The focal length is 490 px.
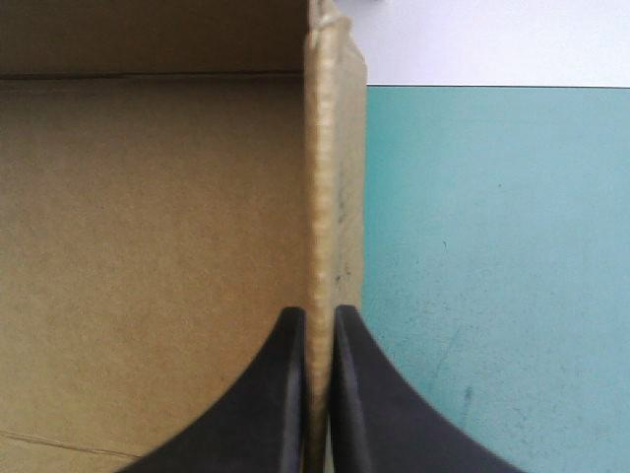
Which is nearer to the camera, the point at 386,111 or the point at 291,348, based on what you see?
the point at 291,348

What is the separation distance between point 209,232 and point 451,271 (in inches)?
13.17

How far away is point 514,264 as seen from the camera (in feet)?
1.538

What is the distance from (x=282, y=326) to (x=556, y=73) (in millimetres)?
534

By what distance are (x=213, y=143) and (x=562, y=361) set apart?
1.206 feet

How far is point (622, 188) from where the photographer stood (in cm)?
47.5

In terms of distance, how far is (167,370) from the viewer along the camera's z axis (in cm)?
21.8

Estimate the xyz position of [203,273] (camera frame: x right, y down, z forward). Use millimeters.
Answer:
(-47, 26, 208)

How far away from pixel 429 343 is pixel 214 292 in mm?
301

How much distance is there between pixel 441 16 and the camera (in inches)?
24.23

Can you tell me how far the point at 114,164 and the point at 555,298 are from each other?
39.7 centimetres

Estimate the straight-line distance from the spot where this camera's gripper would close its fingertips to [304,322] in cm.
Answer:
1.7

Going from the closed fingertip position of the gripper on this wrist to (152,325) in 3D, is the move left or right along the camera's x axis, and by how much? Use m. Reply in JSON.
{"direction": "left", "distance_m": 0.073}

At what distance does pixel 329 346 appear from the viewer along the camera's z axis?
0.325ft

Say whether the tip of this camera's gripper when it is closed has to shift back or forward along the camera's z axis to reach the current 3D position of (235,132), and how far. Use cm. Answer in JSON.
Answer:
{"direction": "forward", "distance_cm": 7.5}

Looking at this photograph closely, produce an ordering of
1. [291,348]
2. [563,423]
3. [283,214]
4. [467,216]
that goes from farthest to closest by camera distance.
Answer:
[467,216] → [563,423] → [283,214] → [291,348]

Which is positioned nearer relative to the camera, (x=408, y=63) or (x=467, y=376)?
(x=467, y=376)

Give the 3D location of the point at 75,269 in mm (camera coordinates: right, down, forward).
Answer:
(-106, 25, 218)

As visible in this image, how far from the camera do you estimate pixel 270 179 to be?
0.198 metres

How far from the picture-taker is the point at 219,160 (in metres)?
0.200

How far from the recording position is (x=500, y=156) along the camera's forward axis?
52.6cm

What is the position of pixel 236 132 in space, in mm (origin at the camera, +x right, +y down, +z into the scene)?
(-31, -33, 197)

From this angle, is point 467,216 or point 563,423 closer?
point 563,423

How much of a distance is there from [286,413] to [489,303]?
0.422m

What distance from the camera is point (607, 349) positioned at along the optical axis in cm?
41.3

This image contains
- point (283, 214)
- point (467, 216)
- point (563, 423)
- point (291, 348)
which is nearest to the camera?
point (291, 348)

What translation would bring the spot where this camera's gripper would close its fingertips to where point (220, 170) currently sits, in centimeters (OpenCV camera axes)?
(-4.0, -5.0, 7.8)
